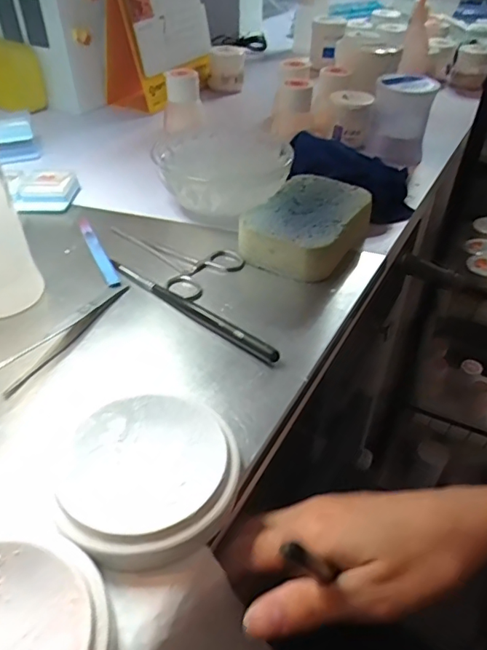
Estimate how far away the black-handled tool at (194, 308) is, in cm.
35.4
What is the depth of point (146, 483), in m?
0.235
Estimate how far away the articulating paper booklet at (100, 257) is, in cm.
40.4
